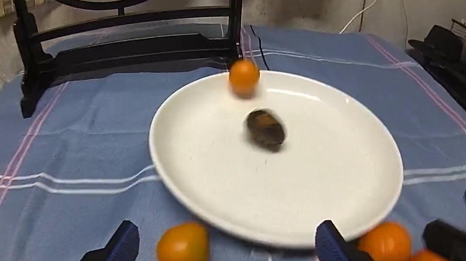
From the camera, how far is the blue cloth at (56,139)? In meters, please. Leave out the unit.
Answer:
0.282
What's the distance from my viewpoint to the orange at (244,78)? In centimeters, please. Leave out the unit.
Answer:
31.1
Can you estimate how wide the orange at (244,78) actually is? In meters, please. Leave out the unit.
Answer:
0.037
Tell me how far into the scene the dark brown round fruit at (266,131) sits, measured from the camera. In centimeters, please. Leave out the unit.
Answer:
25.1
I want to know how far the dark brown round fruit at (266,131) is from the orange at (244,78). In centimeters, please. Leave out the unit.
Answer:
9.4
